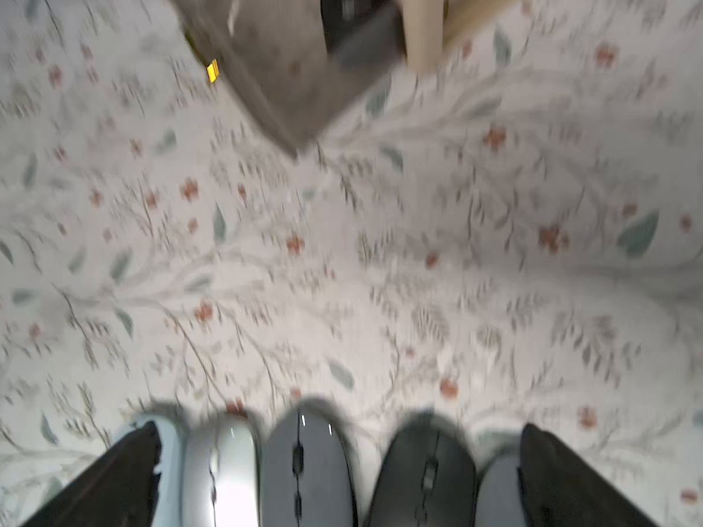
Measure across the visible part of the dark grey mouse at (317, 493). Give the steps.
Actual span ≈ 6.2 cm
Edges: (260, 493), (353, 493)
Span in the image = 353 - 260 = 93 px
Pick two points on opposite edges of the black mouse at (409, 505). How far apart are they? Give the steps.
Actual span ≈ 6.0 cm
Edges: (372, 498), (472, 519)
Span in the image = sqrt((472 - 372)^2 + (519 - 498)^2) = 102 px
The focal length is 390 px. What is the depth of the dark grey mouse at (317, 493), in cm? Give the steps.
Distance from the camera = focal length * actual span / span in the image = 390 * 6.2 / 93 = 26.0 cm
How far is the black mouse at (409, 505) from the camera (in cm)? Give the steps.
Distance from the camera = focal length * actual span / span in the image = 390 * 6.0 / 102 = 22.9 cm
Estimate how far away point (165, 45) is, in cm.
37.3
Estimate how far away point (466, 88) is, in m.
0.299
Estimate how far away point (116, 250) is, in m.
0.342
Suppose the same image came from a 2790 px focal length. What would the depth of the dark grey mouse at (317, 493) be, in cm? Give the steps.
Distance from the camera = focal length * actual span / span in the image = 2790 * 6.2 / 93 = 186.0 cm
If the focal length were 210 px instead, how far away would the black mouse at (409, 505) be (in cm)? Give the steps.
Distance from the camera = focal length * actual span / span in the image = 210 * 6.0 / 102 = 12.4 cm
